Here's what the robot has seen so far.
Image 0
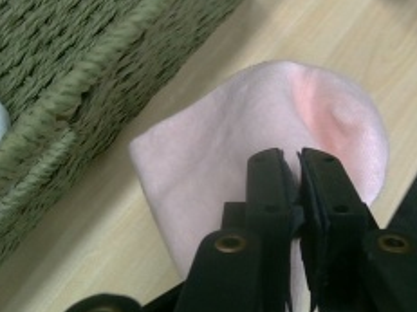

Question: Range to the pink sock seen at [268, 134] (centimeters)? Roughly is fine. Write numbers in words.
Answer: Thirteen centimetres.

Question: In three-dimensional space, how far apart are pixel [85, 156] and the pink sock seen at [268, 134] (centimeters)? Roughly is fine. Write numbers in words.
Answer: Ten centimetres.

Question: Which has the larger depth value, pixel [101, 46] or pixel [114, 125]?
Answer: Pixel [114, 125].

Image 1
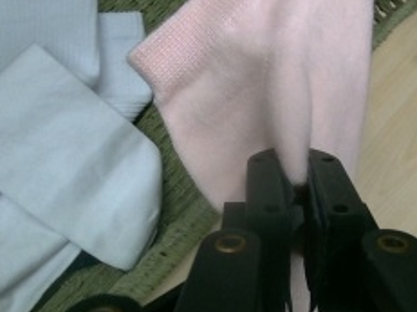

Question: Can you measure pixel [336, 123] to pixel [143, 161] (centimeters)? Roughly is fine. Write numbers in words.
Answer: Sixteen centimetres.

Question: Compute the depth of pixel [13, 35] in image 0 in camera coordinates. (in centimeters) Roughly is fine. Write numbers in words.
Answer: Twenty-two centimetres.

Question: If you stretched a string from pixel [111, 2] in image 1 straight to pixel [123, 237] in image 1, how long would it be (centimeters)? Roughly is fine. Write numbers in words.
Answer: Seventeen centimetres.

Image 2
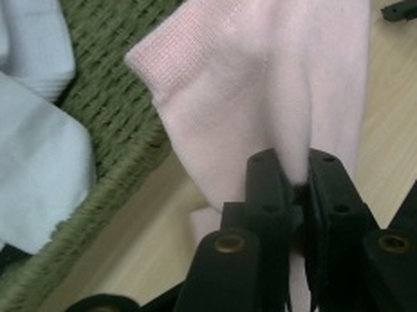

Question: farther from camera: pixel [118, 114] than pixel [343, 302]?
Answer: Yes.

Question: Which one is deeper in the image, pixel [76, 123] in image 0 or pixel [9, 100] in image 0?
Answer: Pixel [9, 100] in image 0.

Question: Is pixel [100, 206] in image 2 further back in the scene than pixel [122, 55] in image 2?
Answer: No.

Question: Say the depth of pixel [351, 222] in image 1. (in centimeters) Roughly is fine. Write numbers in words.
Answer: Eight centimetres.

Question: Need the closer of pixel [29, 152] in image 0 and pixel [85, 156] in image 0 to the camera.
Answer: Pixel [29, 152] in image 0.

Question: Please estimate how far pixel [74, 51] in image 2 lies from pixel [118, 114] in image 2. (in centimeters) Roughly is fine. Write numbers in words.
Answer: Five centimetres.

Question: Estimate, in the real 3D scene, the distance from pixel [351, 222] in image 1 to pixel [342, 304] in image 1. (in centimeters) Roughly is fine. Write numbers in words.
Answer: Two centimetres.

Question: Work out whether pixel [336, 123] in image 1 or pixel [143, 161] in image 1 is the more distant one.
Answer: Pixel [143, 161] in image 1.

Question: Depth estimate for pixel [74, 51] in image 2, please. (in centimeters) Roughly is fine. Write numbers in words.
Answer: Twenty-eight centimetres.

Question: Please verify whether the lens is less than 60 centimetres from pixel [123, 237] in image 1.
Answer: Yes.

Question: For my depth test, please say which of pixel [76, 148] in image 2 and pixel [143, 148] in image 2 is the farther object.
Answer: Pixel [76, 148] in image 2.

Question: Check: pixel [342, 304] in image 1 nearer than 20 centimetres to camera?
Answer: Yes.

